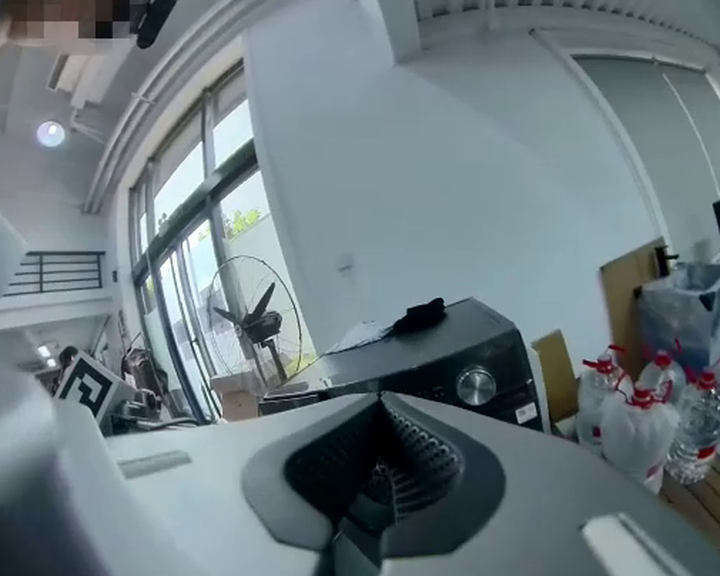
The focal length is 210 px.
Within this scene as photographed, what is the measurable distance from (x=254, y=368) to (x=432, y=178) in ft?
5.096

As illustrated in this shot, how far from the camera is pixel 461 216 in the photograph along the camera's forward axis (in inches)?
39.91

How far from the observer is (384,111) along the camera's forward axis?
1107mm

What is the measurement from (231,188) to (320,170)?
1.355m

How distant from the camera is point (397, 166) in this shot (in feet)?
3.641

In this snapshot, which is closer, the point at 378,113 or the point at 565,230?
the point at 565,230

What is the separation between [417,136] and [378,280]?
86.6 centimetres

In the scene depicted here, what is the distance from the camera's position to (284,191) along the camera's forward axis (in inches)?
54.08

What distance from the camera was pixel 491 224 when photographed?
3.159 feet

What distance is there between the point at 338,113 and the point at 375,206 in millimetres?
740

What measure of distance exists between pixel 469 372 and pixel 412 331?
327 millimetres

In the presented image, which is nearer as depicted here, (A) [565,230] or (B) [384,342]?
(B) [384,342]

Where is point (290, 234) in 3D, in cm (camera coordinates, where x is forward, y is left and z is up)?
(137.1, 45.9, 34.8)

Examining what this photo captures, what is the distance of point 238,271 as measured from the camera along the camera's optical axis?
1974 mm

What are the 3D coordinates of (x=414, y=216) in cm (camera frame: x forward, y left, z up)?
(109.8, -28.6, 38.9)

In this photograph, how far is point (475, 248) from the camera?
3.280ft

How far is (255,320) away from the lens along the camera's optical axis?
43.73 inches

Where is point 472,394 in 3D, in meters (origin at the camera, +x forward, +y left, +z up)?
(0.306, -0.184, -0.178)

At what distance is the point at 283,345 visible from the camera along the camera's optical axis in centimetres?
137.5

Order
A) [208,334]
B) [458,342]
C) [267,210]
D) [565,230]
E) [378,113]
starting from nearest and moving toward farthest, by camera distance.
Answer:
1. [458,342]
2. [565,230]
3. [378,113]
4. [267,210]
5. [208,334]

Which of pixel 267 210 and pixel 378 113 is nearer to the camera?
pixel 378 113

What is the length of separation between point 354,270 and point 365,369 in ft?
2.764

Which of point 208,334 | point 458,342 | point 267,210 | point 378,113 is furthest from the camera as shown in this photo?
point 208,334
